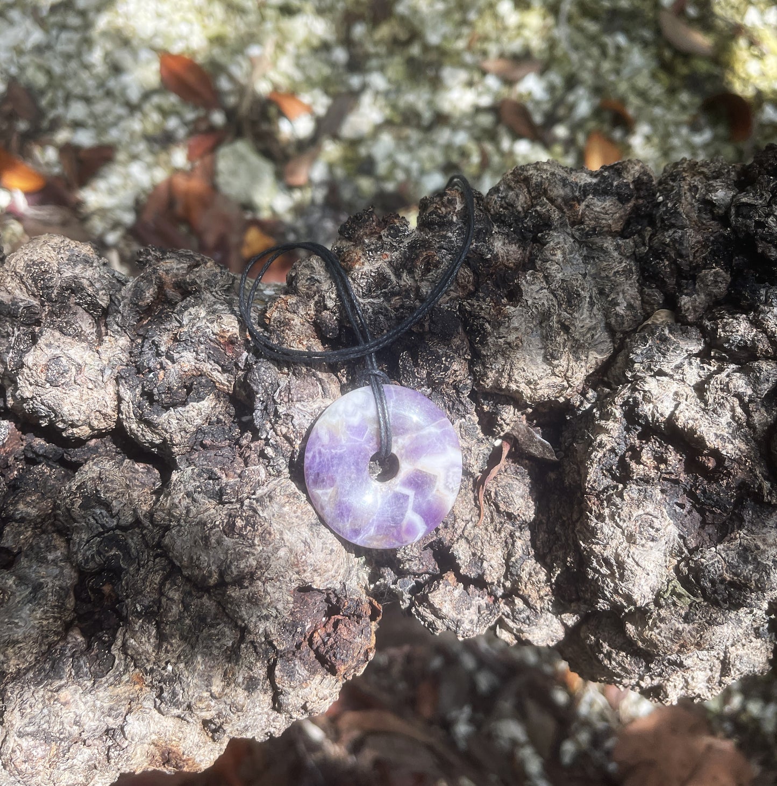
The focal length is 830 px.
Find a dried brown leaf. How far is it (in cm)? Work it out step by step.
Location: (491, 473)
Opposite edges: (477, 525), (505, 439)
Size in pixels = √((505 - 477)² + (525 - 439)²) = 90 px
Actual size ≈ 2.5 cm
Depth = focal length · actual size / size in pixels = 830 · 2.5 / 90 = 23.1 cm
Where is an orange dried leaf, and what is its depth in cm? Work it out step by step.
Location: (511, 68)
Opposite edges: (481, 68), (542, 68)
Size in pixels = 542 - 481 = 61 px
Actual size ≈ 2.7 cm
Depth = focal length · actual size / size in pixels = 830 · 2.7 / 61 = 36.7 cm
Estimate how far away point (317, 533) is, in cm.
21.6
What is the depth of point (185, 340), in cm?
22.1
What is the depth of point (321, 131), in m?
0.364
